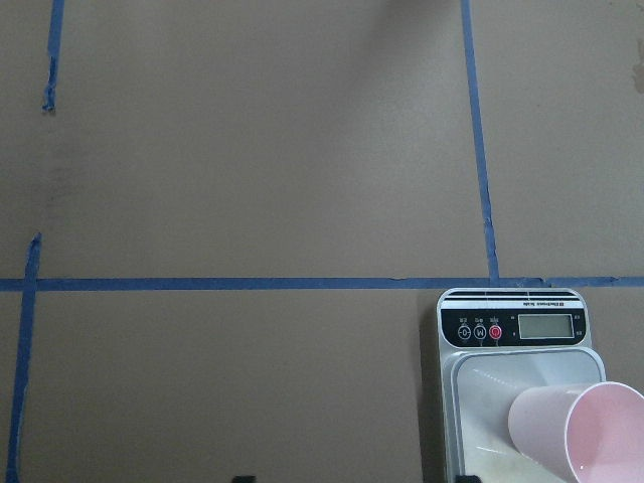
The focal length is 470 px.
<question>Estimate how far from the lens point (453, 401) is.
a) 37.8 cm
b) 12.2 cm
c) 21.4 cm
d) 6.9 cm</question>
<answer>a)</answer>
<question>Point (628, 44) farther than point (223, 47) by?
a) 3.3 cm
b) 9.0 cm
c) 5.4 cm</question>
<answer>b)</answer>
<question>Point (256, 205) and point (547, 151): which one is nearer to the camera?
a) point (547, 151)
b) point (256, 205)</question>
<answer>b)</answer>
<question>What distance separates point (269, 63) from the camera?
a) 69.4 cm
b) 18.3 cm
c) 44.5 cm
d) 28.6 cm</question>
<answer>c)</answer>
